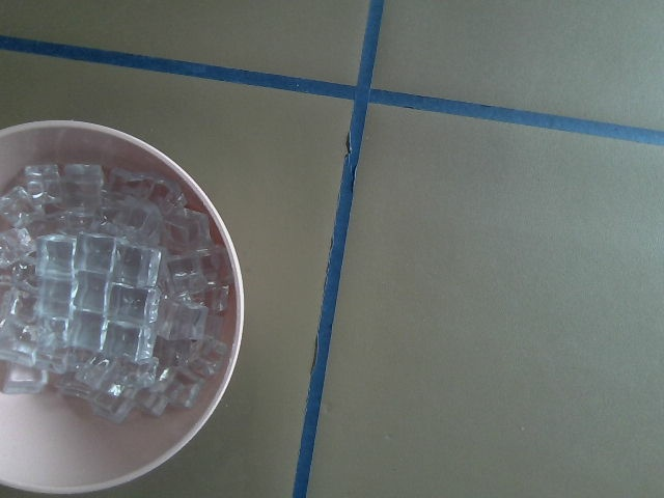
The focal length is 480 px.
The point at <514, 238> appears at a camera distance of 34.9 centimetres.
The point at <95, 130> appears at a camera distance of 26.2 centimetres.
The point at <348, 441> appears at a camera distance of 35.4 centimetres.
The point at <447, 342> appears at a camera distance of 35.2 centimetres.
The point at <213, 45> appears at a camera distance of 35.2 centimetres.
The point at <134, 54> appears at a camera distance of 35.3 centimetres.
